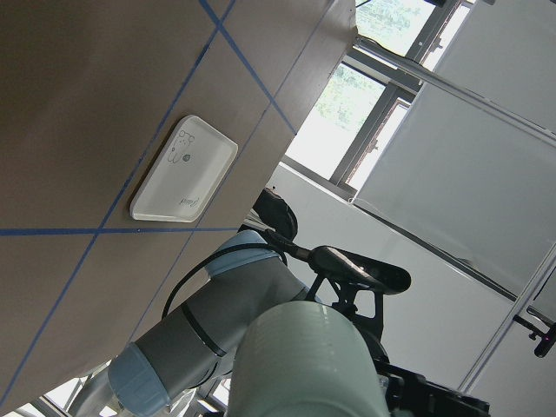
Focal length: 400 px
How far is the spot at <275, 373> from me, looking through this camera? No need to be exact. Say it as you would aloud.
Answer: one hundred fifty-three millimetres
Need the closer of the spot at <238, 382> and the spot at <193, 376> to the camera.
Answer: the spot at <238, 382>
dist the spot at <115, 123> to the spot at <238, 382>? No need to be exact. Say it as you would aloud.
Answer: four hundred ninety-eight millimetres
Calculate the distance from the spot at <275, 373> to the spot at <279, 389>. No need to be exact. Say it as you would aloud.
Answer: eight millimetres
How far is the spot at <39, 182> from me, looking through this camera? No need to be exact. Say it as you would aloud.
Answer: five hundred ten millimetres
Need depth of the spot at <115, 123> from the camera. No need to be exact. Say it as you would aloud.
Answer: five hundred seventy-four millimetres
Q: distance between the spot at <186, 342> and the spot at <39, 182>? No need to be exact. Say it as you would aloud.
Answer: two hundred eighty millimetres
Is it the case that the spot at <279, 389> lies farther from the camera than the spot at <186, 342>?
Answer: no
